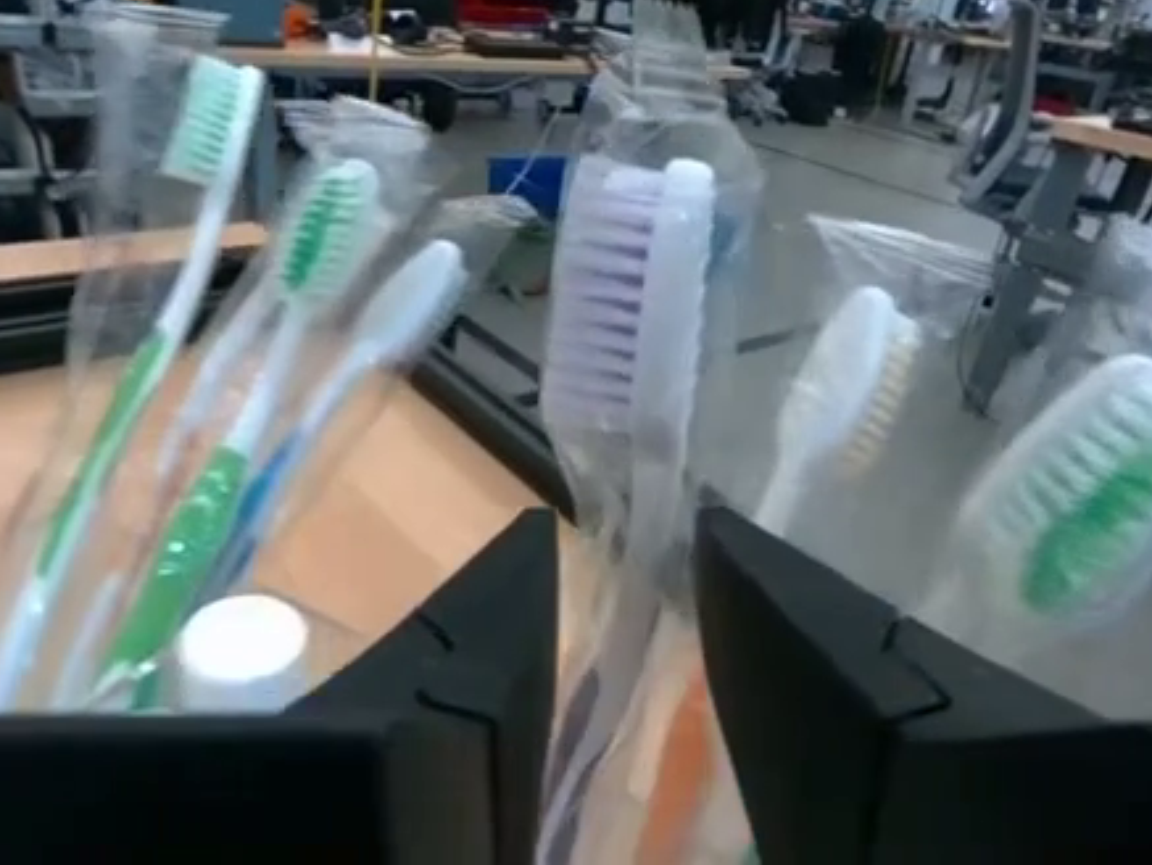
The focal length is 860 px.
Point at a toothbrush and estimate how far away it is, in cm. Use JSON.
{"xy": [330, 243], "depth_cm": 16.2}
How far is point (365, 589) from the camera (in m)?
0.310
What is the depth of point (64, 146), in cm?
191.8
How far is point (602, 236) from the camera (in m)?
0.106
